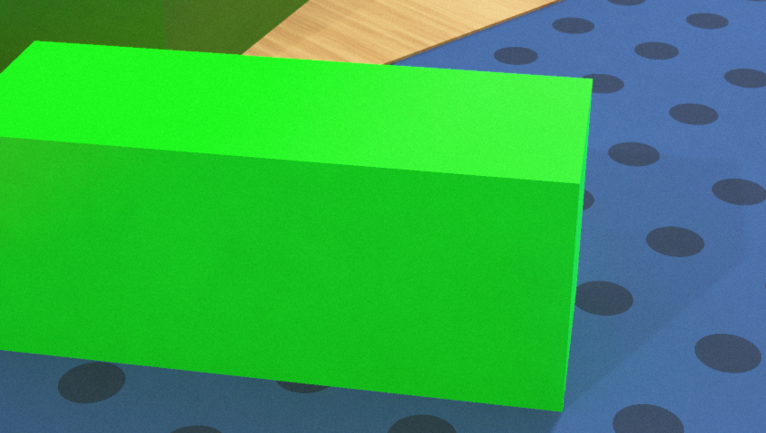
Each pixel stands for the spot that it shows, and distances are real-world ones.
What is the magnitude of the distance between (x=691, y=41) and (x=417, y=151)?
0.724 ft

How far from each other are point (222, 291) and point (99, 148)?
0.137 ft

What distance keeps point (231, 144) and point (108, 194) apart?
0.030 metres

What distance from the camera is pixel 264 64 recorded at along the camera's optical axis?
1.016 ft

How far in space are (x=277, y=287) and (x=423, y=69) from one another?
0.063 m

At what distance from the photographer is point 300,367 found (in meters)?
0.297

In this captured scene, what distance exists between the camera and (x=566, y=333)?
27.8 cm

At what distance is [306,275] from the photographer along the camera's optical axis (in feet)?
0.929

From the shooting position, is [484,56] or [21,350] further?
[484,56]

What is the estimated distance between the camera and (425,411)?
0.290m

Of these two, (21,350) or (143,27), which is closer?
(21,350)

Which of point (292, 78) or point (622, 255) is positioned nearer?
point (292, 78)

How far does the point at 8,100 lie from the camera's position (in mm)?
295

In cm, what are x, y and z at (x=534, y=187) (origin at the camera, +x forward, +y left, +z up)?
(26.2, -3.0, 0.6)

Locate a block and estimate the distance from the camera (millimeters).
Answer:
(294, 219), 276 millimeters

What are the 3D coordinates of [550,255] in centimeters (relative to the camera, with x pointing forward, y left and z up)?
(26.9, -3.4, -0.8)

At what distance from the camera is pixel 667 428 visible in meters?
0.284

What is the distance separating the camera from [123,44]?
16.26 inches
